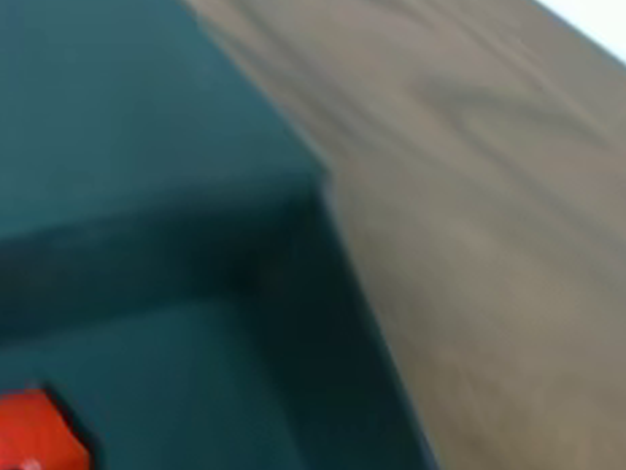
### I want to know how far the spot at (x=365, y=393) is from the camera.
The spot at (x=365, y=393) sits about 0.257 metres away.

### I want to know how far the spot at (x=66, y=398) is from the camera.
The spot at (x=66, y=398) sits about 0.285 metres away.

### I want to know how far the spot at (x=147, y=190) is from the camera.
The spot at (x=147, y=190) sits about 0.236 metres away.

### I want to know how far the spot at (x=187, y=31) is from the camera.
The spot at (x=187, y=31) sits about 0.299 metres away.

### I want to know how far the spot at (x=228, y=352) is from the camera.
The spot at (x=228, y=352) sits about 0.311 metres away.

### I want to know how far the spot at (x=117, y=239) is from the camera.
The spot at (x=117, y=239) sits about 0.240 metres away.

